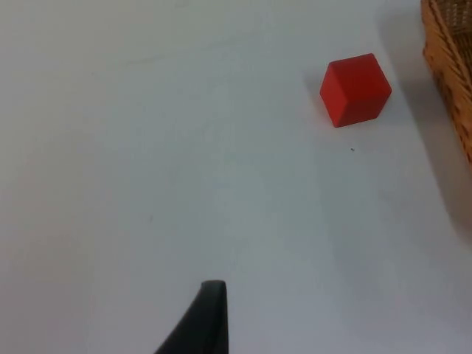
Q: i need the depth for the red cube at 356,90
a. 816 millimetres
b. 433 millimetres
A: b.
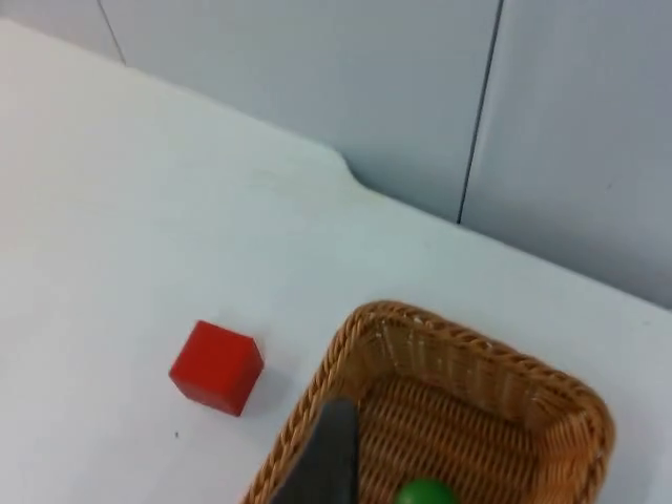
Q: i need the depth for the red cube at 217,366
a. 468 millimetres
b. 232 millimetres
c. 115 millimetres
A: a.
